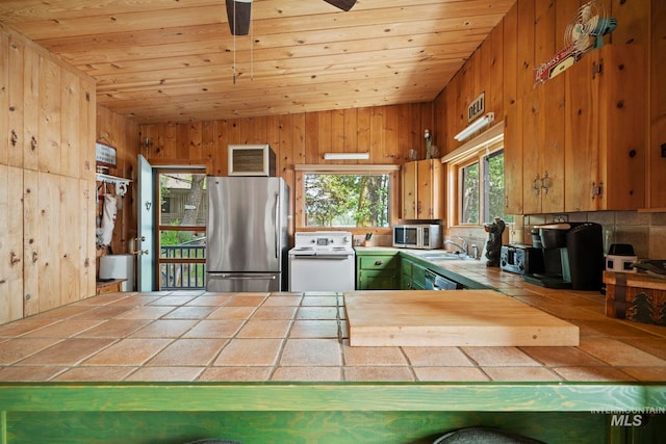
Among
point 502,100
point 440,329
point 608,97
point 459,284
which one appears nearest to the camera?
point 440,329

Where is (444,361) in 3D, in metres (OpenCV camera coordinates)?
(0.24, 0.30, 0.69)

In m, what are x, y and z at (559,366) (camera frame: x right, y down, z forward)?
(0.48, 0.30, 0.67)

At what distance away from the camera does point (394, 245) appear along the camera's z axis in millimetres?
3875

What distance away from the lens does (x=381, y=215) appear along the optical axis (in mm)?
4148

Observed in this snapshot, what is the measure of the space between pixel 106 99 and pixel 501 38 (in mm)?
3668

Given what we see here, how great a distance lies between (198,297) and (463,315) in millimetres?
992

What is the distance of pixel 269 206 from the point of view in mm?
3264

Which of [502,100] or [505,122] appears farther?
[502,100]

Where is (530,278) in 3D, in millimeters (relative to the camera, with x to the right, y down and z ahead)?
(1021, 291, 1646)

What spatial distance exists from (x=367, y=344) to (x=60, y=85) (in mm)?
2806

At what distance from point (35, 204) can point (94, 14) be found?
1243mm

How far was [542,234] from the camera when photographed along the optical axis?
1598 mm

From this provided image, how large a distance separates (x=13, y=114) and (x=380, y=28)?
2.48 m

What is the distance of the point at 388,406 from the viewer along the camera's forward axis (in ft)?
1.94

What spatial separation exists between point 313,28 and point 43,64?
185 centimetres

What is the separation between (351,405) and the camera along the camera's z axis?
60cm

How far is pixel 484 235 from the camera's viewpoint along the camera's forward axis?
2.85 m

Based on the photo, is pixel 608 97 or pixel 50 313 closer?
pixel 50 313

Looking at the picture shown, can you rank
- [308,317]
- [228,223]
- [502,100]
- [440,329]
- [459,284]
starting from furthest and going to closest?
[228,223] → [502,100] → [459,284] → [308,317] → [440,329]

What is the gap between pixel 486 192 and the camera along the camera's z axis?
118 inches

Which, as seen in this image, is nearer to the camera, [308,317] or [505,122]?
[308,317]

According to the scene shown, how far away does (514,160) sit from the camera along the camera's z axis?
1944mm
